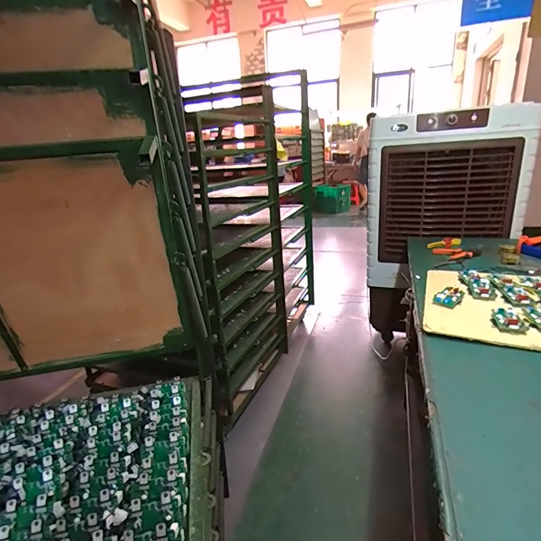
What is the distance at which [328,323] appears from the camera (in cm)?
249.8

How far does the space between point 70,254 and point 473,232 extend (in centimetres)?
175.9

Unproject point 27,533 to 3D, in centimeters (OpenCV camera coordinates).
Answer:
(-39.1, 42.4, 57.2)

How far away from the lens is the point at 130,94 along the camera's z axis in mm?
680

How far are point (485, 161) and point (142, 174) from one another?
1.60 meters

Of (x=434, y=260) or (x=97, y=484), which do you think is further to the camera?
(x=434, y=260)

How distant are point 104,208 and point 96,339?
34.2 cm

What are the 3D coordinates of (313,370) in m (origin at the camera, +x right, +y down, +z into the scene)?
(0.242, 0.569, 2.019)

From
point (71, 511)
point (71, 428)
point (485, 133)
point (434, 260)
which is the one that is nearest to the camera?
point (71, 511)

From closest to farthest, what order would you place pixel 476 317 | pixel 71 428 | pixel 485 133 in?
pixel 71 428, pixel 476 317, pixel 485 133

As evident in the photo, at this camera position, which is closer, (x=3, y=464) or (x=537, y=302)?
(x=3, y=464)

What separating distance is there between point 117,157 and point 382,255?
1.60m

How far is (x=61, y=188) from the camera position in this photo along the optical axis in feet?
2.27

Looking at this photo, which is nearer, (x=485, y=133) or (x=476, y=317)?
(x=476, y=317)

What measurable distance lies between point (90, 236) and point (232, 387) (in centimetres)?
102.5

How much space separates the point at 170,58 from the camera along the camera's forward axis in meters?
0.77

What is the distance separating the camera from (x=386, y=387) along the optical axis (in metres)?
1.85

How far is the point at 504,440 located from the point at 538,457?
0.05 m

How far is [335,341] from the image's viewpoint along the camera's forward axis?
230.8 centimetres

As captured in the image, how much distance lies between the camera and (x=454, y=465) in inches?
21.84

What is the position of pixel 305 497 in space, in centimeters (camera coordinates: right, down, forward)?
(12.6, 82.2, 128.9)

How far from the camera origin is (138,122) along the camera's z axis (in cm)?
70.7

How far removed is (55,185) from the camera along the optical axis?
2.263 feet
